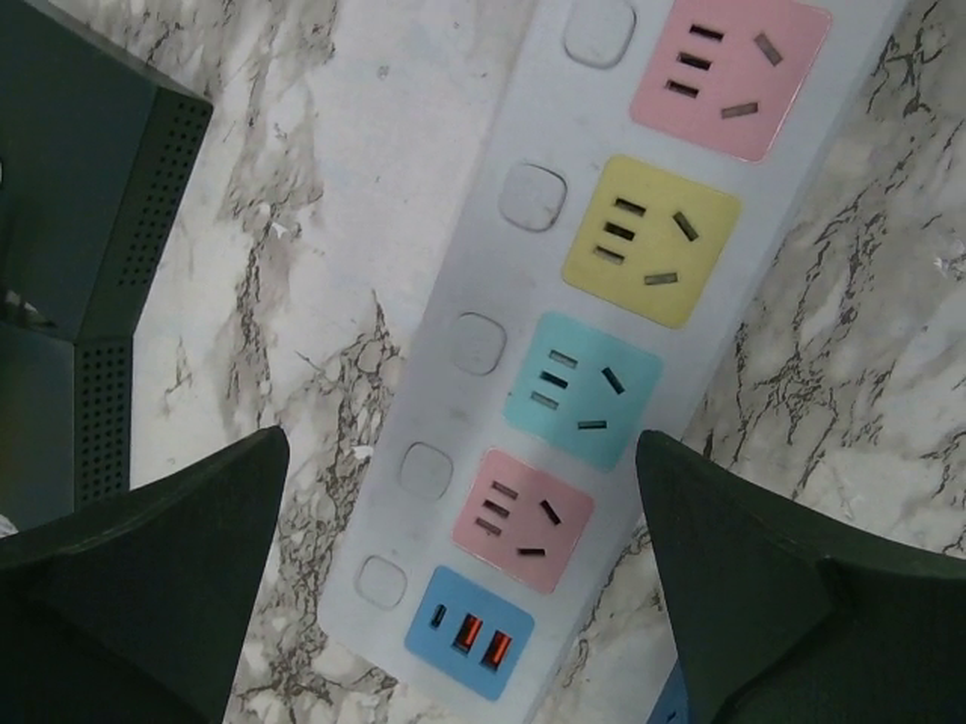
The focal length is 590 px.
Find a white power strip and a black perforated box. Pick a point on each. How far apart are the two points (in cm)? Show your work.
White power strip: at (498, 377), depth ~ 16.3 cm
Black perforated box: at (91, 272), depth ~ 21.4 cm
Gap in the image plane ~ 15.3 cm
Depth gap = 21.4 - 16.3 = 5.1 cm
Straight-line distance = sqrt(gap in the image plane**2 + depth gap**2) = sqrt(15.3**2 + 5.1**2) = 16.1 cm
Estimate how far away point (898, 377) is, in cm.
15.9
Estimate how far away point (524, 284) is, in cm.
15.7
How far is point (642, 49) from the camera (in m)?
0.139
